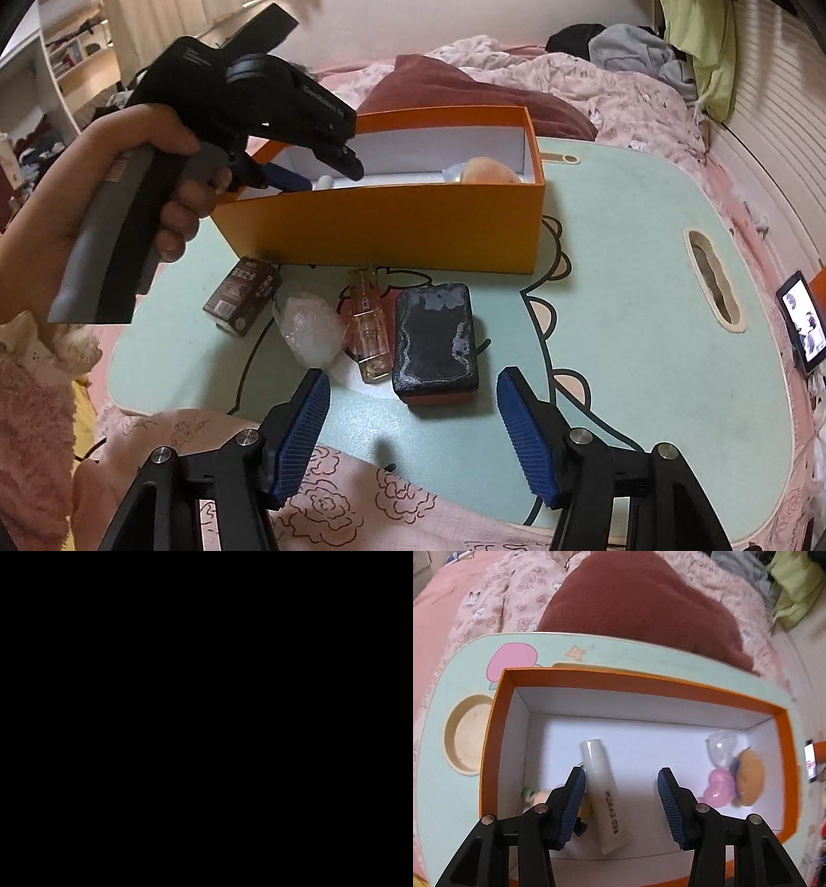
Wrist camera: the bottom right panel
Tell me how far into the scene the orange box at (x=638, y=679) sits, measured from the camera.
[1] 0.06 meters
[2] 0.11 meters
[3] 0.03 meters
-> [2]
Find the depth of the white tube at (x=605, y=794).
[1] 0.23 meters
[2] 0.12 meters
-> [2]
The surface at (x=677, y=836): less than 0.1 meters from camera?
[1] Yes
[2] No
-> [1]
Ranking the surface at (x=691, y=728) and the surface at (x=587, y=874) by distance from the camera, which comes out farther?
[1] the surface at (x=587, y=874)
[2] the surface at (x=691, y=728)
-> [2]
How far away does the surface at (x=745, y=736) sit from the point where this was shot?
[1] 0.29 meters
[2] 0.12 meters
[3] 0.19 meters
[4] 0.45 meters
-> [3]
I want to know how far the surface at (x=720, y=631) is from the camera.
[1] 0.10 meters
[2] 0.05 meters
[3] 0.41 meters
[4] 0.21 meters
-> [4]
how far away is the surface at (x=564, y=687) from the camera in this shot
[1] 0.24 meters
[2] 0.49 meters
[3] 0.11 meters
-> [3]
